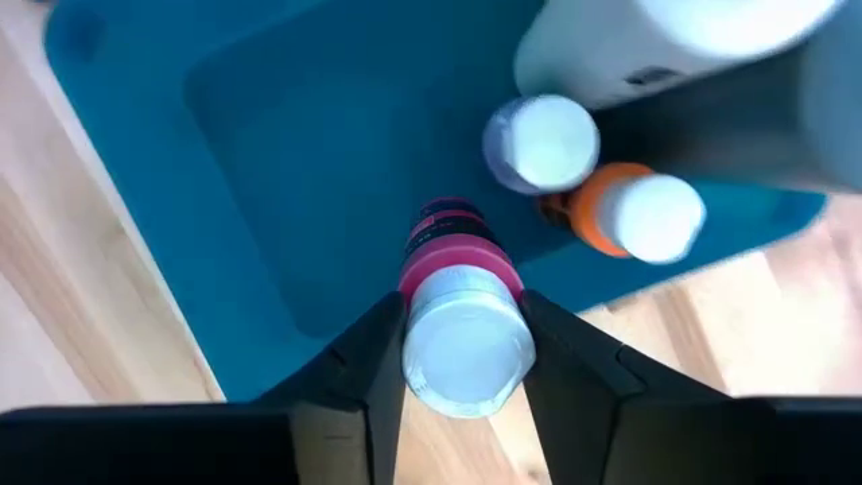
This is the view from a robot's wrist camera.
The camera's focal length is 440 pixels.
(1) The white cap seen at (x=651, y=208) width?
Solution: Approximately 2.8 cm
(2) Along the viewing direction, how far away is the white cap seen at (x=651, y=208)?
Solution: Approximately 12.9 cm
